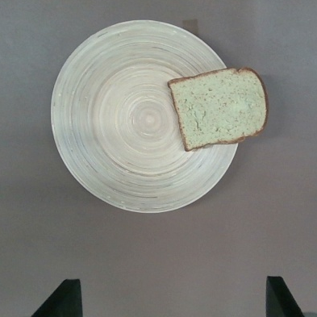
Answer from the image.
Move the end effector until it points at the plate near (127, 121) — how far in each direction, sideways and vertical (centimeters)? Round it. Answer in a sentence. Go 10 centimeters to the left and 10 centimeters up.
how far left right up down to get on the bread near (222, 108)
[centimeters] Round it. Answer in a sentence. The offset is 5 centimeters to the right and 12 centimeters up.
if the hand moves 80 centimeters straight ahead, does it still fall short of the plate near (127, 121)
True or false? False
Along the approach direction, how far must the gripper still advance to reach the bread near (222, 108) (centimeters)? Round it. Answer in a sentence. It's 32 centimeters.
